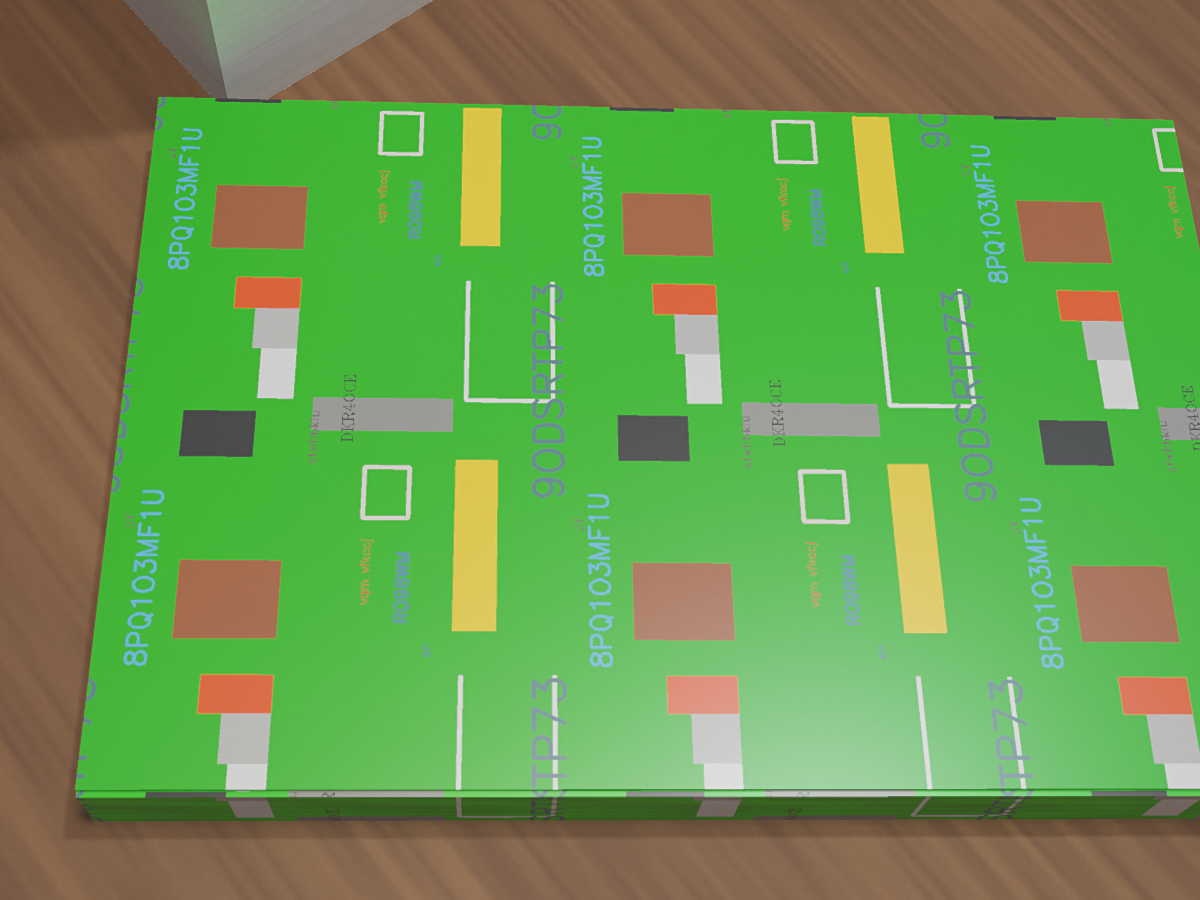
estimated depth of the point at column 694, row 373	32.5 centimeters
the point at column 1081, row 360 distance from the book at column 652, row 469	8.7 centimeters
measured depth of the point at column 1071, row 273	34.0 centimeters
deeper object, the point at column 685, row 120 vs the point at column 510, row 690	the point at column 685, row 120
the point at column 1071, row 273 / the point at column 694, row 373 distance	7.9 centimeters
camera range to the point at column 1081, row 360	33.2 centimeters
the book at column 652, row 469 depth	31.6 centimeters
